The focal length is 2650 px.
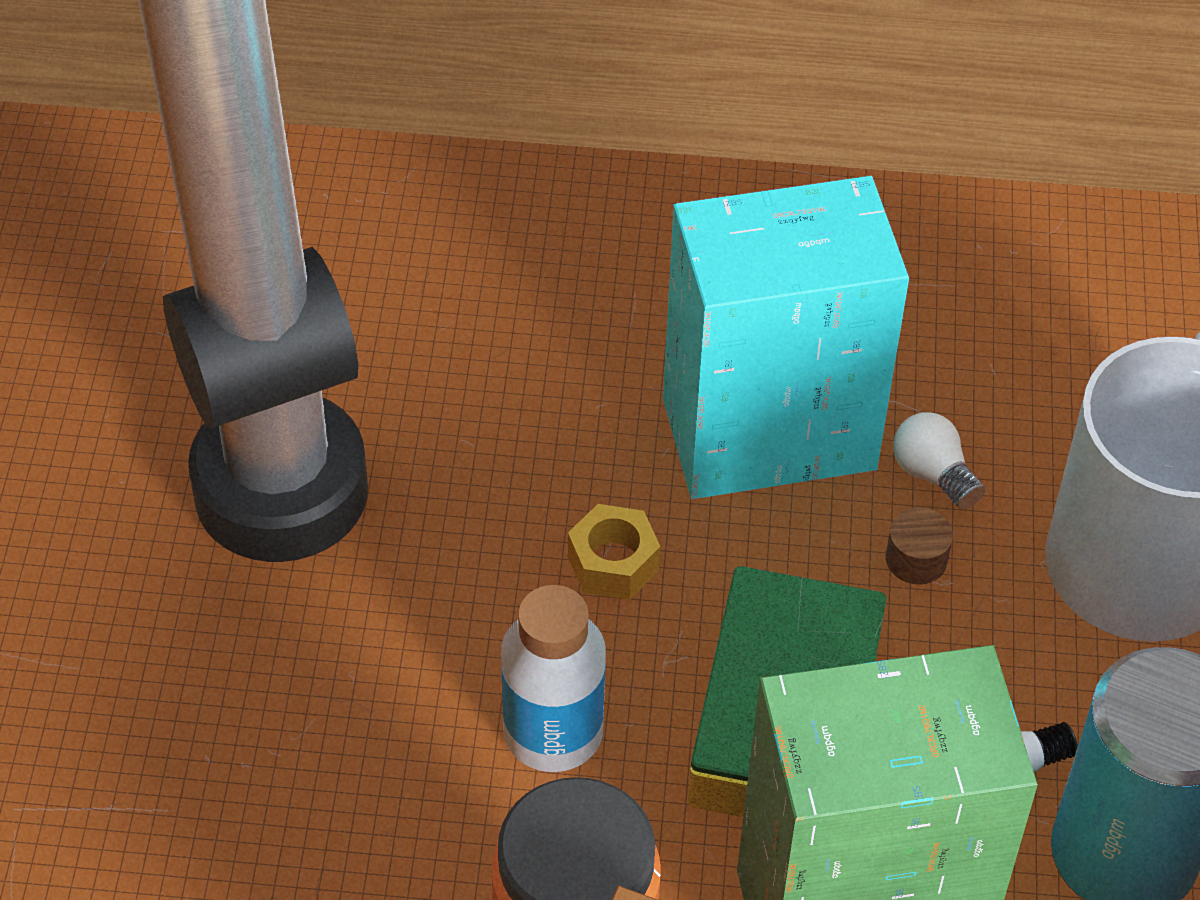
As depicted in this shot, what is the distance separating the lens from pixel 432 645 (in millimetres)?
1240

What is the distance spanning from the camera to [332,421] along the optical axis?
127.5cm

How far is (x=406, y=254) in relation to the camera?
138.7cm

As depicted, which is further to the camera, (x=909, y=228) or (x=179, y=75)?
(x=909, y=228)

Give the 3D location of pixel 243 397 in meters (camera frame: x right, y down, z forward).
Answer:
(-0.158, -0.023, 1.170)

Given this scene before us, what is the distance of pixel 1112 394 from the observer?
4.031 ft

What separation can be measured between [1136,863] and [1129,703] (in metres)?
0.080

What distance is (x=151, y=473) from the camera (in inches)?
51.10

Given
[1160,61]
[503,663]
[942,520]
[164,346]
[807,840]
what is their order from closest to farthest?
[807,840]
[503,663]
[942,520]
[164,346]
[1160,61]

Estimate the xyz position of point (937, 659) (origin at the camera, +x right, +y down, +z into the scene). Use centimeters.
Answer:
(13.4, 8.3, 104.9)

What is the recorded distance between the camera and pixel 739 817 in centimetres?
118.7

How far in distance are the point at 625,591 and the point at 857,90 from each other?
1335 mm

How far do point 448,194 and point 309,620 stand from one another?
0.279 metres

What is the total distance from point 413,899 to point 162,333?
1.149ft

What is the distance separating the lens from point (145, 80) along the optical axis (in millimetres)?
2495

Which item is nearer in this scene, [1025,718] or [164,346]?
[1025,718]

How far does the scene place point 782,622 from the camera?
120.4 cm
